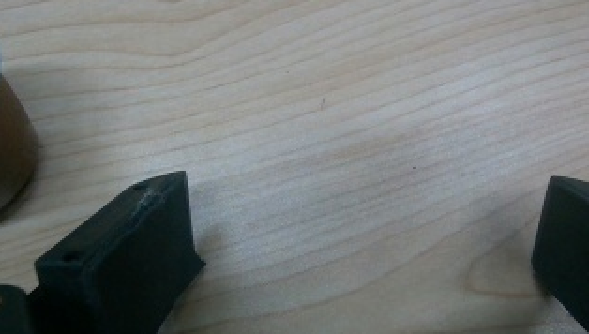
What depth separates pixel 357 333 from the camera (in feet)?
0.30

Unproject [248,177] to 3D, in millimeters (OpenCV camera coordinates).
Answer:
(-12, 3, 111)

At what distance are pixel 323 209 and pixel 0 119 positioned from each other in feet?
0.24

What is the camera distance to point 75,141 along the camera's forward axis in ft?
0.40

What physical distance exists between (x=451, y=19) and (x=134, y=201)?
11.4 cm

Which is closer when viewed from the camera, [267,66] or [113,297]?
[113,297]

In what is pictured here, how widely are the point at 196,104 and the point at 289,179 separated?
0.124 feet

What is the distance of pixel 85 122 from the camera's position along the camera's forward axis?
123 millimetres

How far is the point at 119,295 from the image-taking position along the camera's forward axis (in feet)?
0.21

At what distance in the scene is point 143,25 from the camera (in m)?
0.14

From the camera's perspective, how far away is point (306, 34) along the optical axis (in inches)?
5.27

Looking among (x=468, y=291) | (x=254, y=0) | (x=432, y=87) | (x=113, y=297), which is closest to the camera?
(x=113, y=297)

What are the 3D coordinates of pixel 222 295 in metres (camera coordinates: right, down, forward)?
(-0.017, 0.031, 0.097)

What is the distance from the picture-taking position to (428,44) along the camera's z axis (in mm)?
129

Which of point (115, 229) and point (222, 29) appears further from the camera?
point (222, 29)

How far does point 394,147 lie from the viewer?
0.11 meters

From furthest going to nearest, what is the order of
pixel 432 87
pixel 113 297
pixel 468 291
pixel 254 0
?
1. pixel 254 0
2. pixel 432 87
3. pixel 468 291
4. pixel 113 297

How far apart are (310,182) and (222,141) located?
2.8 centimetres

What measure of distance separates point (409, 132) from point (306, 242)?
4.4 centimetres

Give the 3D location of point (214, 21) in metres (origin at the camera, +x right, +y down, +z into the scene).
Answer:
(-0.026, -0.048, 0.139)

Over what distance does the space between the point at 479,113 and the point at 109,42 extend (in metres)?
0.12

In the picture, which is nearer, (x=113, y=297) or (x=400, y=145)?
(x=113, y=297)

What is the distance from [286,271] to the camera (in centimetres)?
9.9
